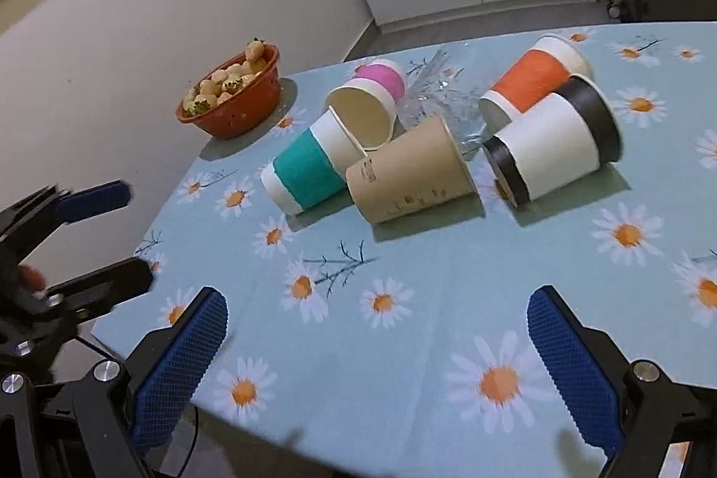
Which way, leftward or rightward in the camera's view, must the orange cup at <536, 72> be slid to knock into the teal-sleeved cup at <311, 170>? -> Leftward.
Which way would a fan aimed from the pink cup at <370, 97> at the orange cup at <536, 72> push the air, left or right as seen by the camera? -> Right.
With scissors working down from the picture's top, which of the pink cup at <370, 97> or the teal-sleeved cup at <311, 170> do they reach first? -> The pink cup.
